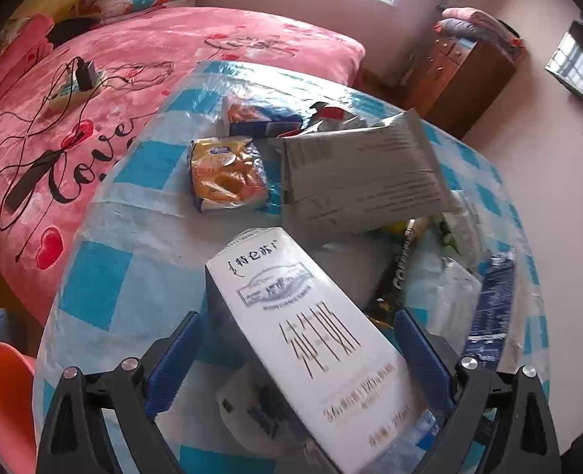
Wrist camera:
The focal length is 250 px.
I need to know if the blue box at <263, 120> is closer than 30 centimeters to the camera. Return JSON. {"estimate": true}
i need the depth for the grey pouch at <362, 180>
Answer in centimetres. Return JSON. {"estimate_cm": 16.2}
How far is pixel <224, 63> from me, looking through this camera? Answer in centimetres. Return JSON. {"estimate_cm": 30.5}
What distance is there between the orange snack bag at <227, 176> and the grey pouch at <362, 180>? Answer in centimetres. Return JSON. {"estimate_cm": 9.7}
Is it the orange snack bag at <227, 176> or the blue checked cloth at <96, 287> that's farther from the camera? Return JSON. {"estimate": "orange snack bag"}
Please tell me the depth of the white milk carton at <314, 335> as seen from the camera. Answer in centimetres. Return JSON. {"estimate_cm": 8.8}
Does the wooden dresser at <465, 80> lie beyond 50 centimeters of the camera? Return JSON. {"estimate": true}
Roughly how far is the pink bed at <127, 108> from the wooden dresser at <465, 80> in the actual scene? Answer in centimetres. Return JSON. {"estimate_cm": 157.2}
